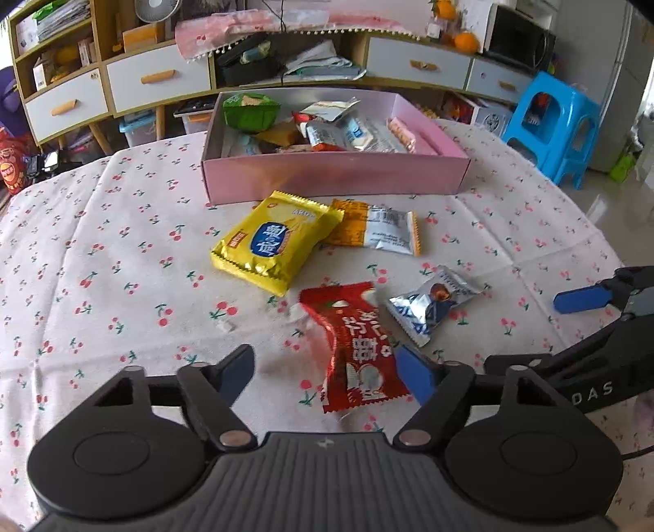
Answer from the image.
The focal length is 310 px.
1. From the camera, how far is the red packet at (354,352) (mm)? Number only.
144
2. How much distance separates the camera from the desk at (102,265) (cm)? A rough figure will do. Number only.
20
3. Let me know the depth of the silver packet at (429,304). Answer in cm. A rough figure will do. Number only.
18
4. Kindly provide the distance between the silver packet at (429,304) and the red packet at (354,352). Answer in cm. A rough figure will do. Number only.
7
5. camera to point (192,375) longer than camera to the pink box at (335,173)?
nope
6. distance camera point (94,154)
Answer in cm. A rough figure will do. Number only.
87
